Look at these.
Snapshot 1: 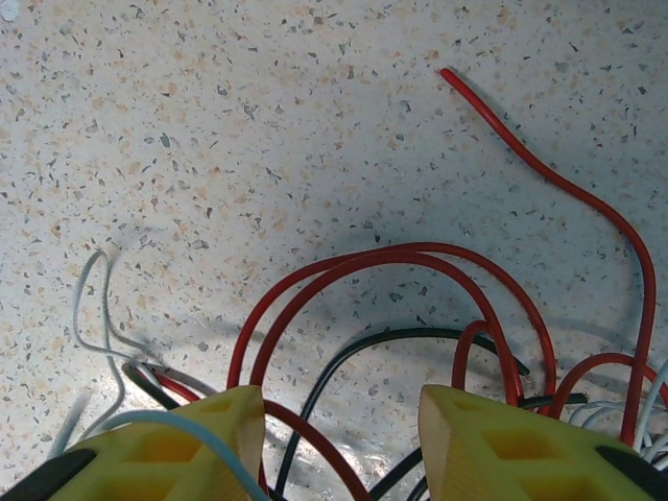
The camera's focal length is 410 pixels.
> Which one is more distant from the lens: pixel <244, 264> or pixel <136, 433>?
Pixel <244, 264>.
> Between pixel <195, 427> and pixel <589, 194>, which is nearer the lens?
That would be pixel <195, 427>.
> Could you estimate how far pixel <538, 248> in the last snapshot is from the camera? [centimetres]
Maybe 14 centimetres.
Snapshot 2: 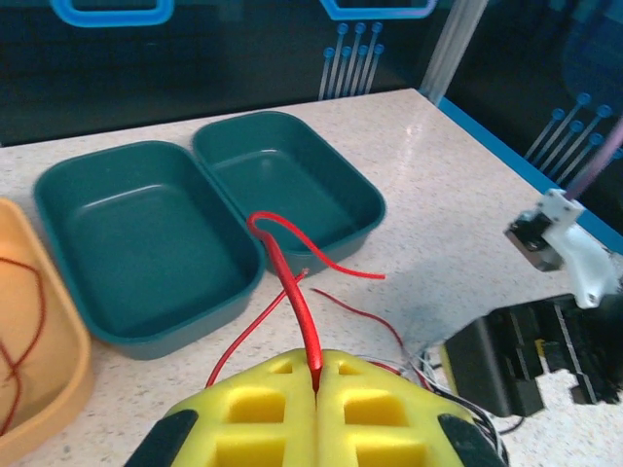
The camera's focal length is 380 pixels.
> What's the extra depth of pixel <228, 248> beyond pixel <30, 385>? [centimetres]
Close to 12 centimetres.
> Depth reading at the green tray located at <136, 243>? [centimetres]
Approximately 42 centimetres.
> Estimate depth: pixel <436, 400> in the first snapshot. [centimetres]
I'd say 8 centimetres.
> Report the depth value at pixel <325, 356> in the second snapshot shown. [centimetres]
Estimated at 8 centimetres.
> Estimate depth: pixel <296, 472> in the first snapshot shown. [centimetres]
Maybe 15 centimetres.
